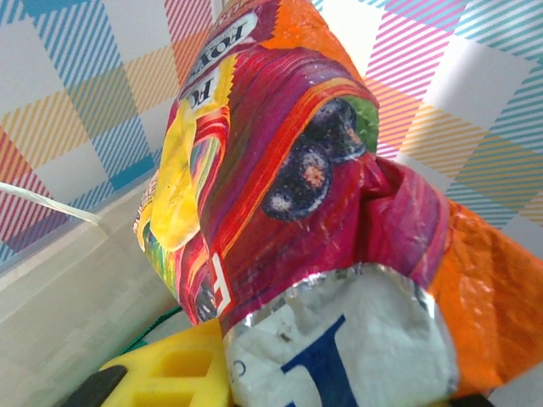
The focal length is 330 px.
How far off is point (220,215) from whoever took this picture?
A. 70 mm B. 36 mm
A. 70 mm
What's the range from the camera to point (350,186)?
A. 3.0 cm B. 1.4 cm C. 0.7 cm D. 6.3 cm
D. 6.3 cm
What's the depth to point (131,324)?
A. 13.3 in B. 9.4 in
B. 9.4 in
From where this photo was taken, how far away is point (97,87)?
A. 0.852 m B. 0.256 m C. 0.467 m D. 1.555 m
C. 0.467 m
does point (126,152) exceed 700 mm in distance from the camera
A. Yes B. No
B. No
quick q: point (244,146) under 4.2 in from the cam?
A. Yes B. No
A. Yes
